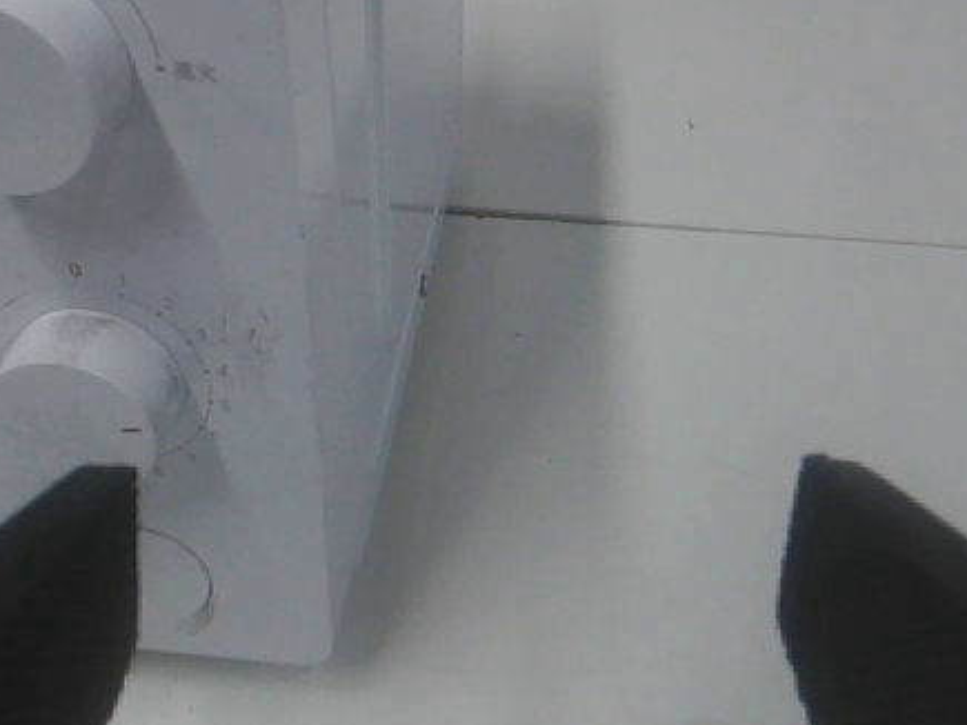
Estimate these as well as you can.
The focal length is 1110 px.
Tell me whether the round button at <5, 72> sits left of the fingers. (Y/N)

Y

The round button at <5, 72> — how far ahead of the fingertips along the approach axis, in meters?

0.084 m

